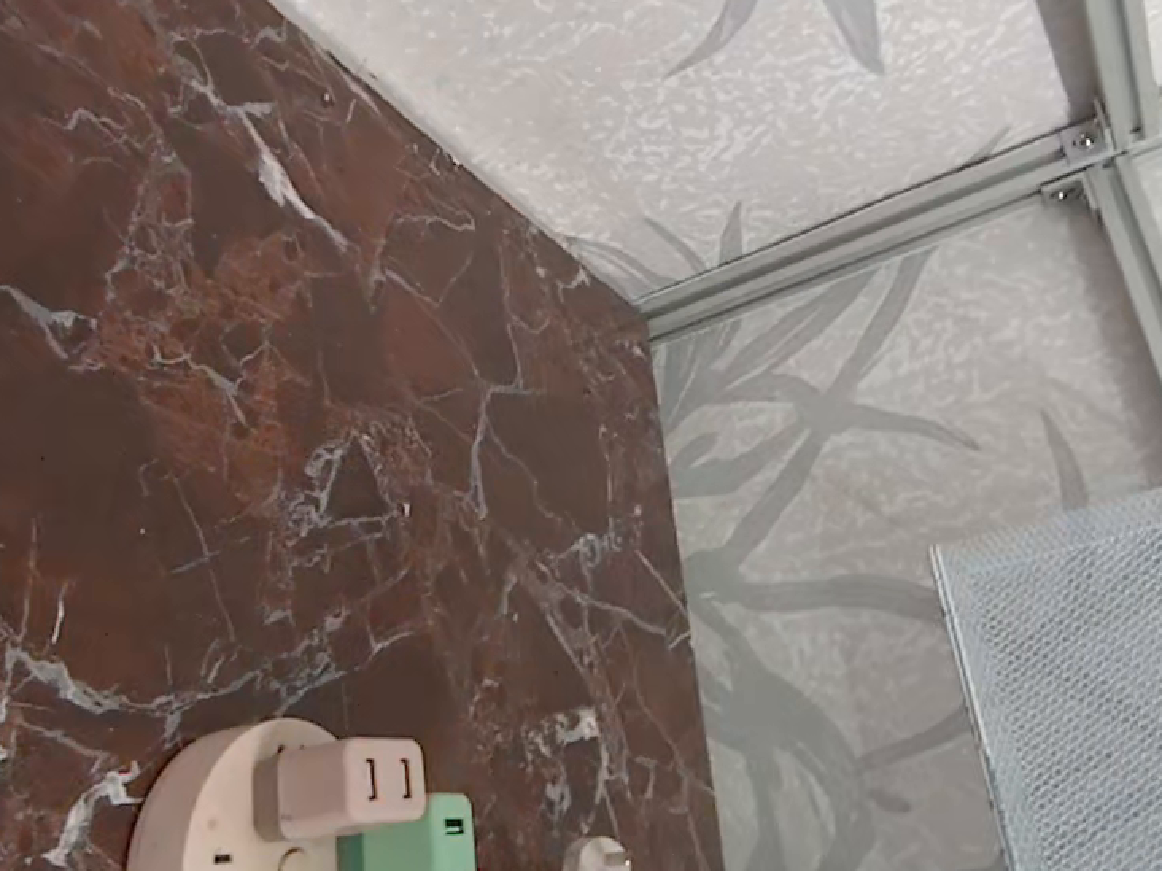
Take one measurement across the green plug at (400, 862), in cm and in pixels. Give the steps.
Physical span ~ 5.0 cm
Edges: (340, 869), (474, 855)
Apparent span = sqrt((474 - 340)**2 + (869 - 855)**2) = 135 px
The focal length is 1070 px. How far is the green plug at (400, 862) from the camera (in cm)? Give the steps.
Distance from the camera = focal length * physical span / apparent span = 1070 * 5.0 / 135 = 39.6 cm
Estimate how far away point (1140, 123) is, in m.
0.74
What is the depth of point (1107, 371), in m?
0.76
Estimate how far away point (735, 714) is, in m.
0.83
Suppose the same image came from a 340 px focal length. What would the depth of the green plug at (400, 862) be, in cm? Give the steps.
Distance from the camera = focal length * physical span / apparent span = 340 * 5.0 / 135 = 12.6 cm
